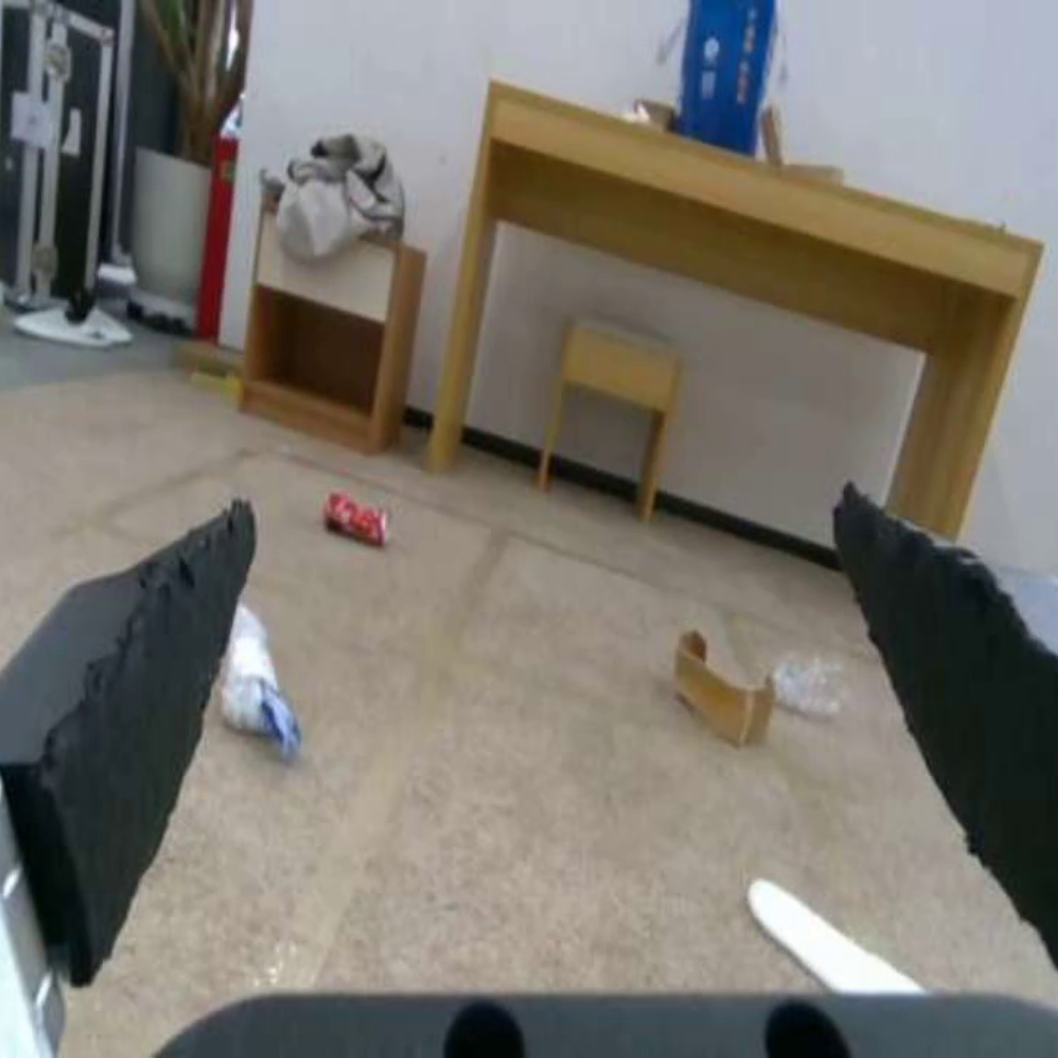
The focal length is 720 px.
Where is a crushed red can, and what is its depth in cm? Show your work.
Location: (346, 516)
Opposite edges: (323, 507), (387, 529)
Size in pixels = sqrt((387 - 323)^2 + (529 - 507)^2) = 68 px
Actual size ≈ 12.7 cm
Depth = focal length * actual size / size in pixels = 720 * 12.7 / 68 = 134.5 cm
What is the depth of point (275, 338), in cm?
207.0
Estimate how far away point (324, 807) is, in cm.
72.7
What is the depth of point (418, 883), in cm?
67.3
